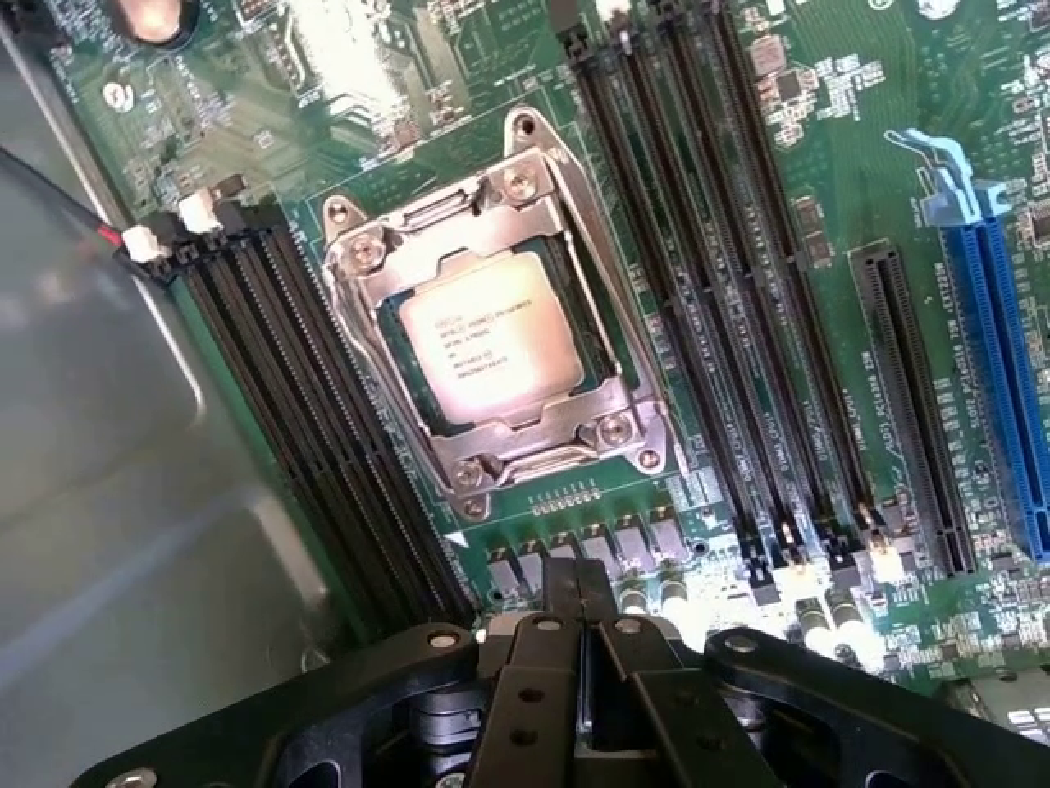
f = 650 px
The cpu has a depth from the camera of 7 inches.
